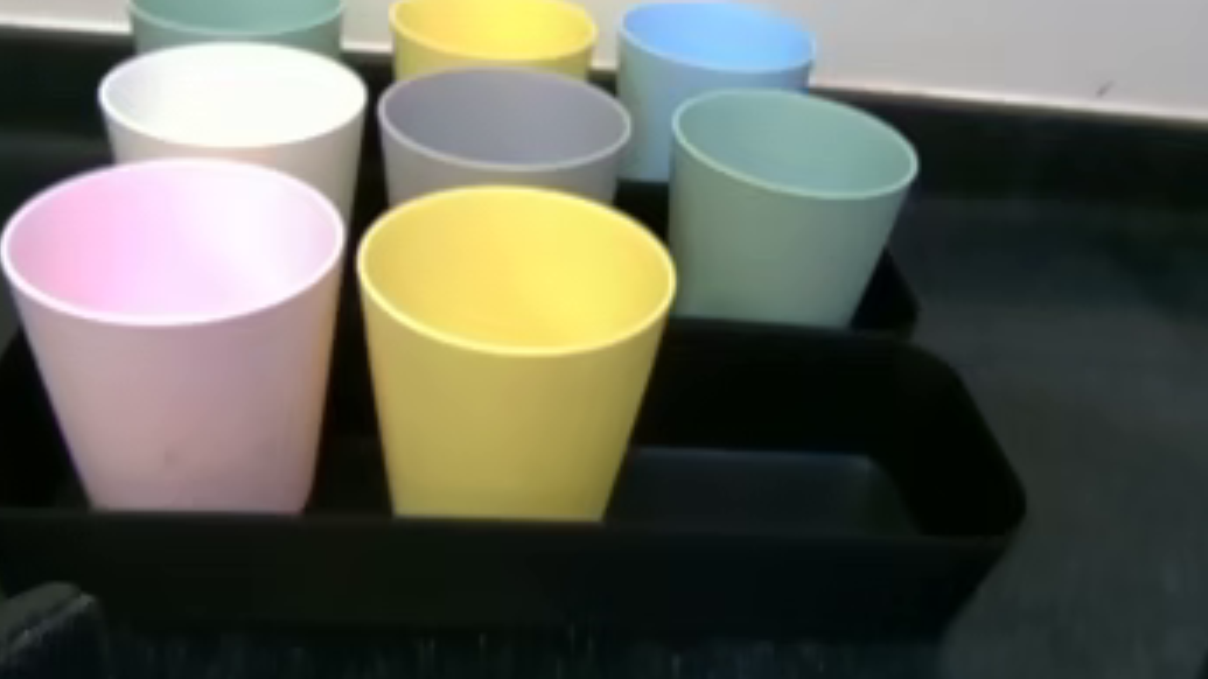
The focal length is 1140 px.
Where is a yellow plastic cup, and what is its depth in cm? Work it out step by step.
Location: (516, 278)
Opposite edges: (511, 514), (518, 185)
Size in the image = sqrt((518 - 511)^2 + (514 - 185)^2) = 329 px
Physical size: about 8.1 cm
Distance from the camera = focal length * physical size / size in the image = 1140 * 8.1 / 329 = 28.1 cm
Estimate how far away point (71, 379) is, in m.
0.242
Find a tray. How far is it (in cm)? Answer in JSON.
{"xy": [817, 498], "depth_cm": 33.6}
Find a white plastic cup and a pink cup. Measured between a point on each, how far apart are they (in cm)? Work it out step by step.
White plastic cup: pixel (229, 99), depth: about 34.1 cm
Pink cup: pixel (173, 253), depth: about 27.9 cm
Gap in the image plane: about 5.1 cm
Depth gap = 34.1 - 27.9 = 6.2 cm
Straight-line distance = sqrt(gap in the image plane^2 + depth gap^2) = sqrt(5.1^2 + 6.2^2) = 8.0 cm
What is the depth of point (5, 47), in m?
0.450
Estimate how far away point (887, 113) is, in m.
0.478
